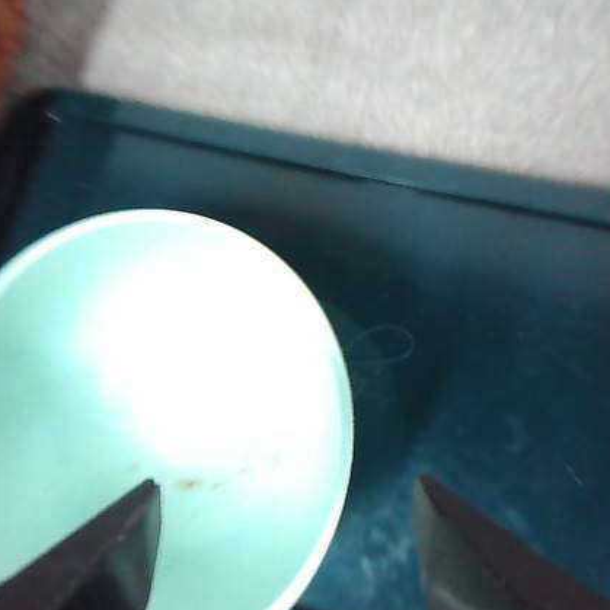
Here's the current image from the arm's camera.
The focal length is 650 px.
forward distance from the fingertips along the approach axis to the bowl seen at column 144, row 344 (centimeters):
11
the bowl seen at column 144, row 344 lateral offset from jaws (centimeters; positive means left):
5
